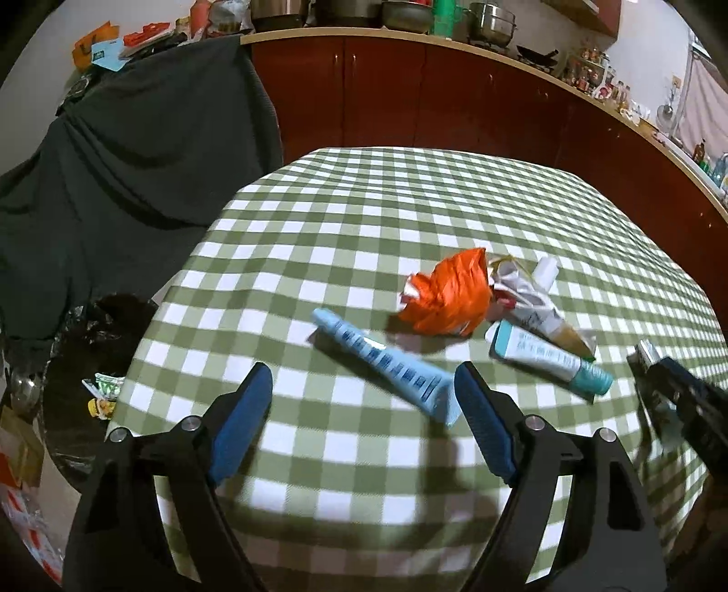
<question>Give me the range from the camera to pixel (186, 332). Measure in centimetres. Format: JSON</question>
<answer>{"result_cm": 14.0}</answer>
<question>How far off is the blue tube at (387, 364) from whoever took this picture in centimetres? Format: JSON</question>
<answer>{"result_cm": 13.0}</answer>
